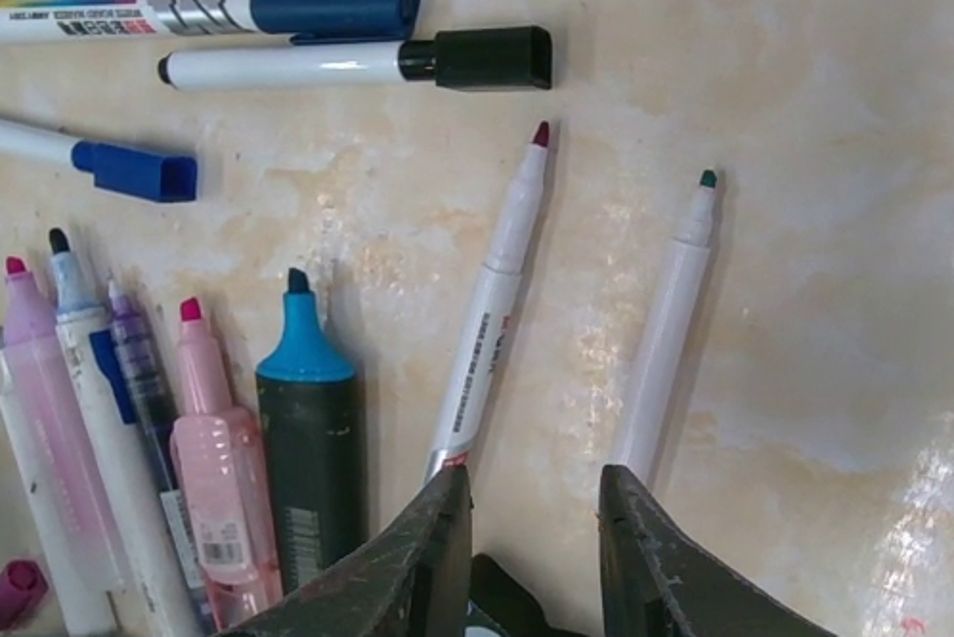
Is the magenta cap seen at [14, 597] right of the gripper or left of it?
left

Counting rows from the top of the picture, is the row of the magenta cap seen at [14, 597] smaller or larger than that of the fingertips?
larger

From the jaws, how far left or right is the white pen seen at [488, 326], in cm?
left: 1.2

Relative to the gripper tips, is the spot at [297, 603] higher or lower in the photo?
lower

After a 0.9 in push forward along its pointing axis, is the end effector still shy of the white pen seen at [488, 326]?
yes

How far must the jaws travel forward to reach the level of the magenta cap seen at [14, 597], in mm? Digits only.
37

